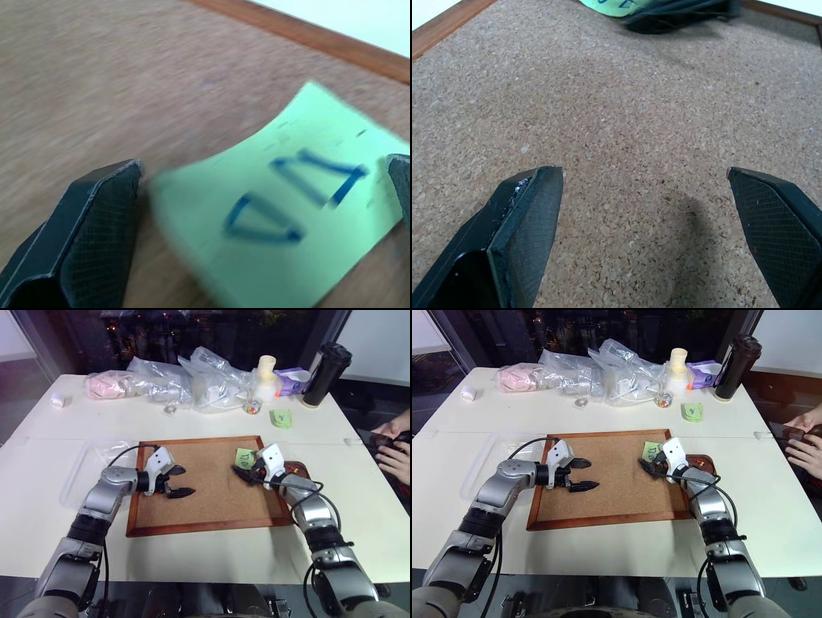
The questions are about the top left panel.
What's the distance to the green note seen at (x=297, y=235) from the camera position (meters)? 0.096 m
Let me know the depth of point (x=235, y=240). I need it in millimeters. 95 mm
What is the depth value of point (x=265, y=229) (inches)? 3.8 in
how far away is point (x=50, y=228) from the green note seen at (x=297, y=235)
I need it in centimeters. 6.2 cm
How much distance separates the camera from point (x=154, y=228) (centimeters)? 9.7 cm
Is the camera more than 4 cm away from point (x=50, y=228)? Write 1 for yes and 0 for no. 1
